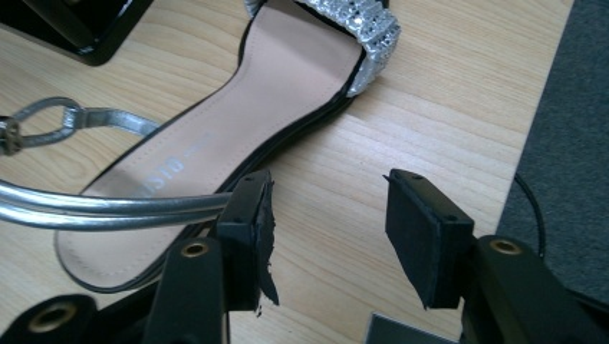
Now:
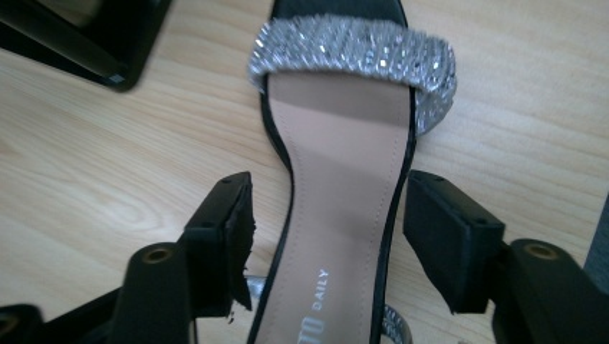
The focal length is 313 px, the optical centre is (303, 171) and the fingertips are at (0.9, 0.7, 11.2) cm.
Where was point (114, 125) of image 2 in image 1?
[79, 92]
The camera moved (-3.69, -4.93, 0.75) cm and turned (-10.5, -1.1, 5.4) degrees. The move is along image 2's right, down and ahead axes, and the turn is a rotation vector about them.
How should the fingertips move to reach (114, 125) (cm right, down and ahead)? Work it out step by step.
In image 1: (79, 92)
Lens distortion: small
With the camera's turn undone = (79, 92) rotated by (10.5, 1.1, -5.4) degrees = (66, 52)
Disparity in y = 52 - 125 = -73 px
Pixels from centre = 52 - 171 = -119 px
Depth = (focal length × move down - pixels from centre × move ahead) / disparity = (313 × (-4.93) - (-119) × 0.75) / (-73) = (-1543.09 - (-89.25)) / (-73) = -1453.84 / (-73) = 19.9 cm
Right of the camera ≈ -12.2 cm
Down from the camera ≈ -3.0 cm
From the fingertips = (right, down, depth) - fingertips = (-12.2, -3.0, 19.9) - (0.9, 0.7, 11.2) = (-13.1, -3.7, 8.7) cm
Between the fingers? no
